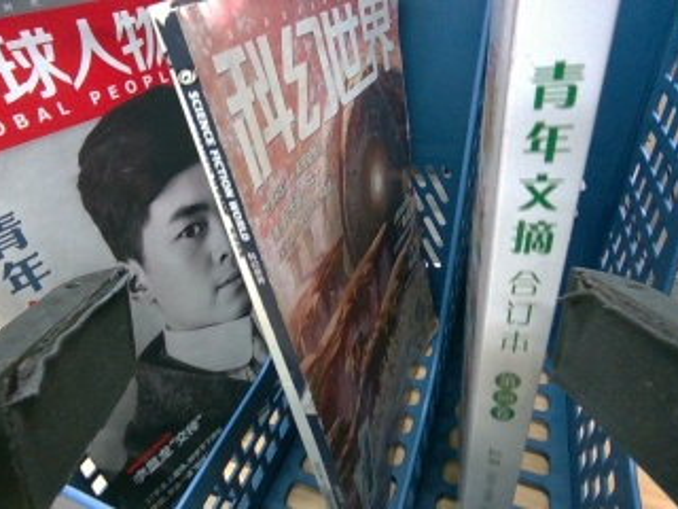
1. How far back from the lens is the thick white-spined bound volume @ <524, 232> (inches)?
Around 4.4 inches.
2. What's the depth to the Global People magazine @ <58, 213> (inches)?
Around 8.0 inches.
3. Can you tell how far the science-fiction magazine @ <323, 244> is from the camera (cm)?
Around 19.5 centimetres.
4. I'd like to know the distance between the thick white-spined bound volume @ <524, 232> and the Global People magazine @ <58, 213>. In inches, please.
Around 7.7 inches.
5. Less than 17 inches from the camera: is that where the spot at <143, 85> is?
Yes.
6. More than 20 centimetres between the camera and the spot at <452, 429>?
Yes.
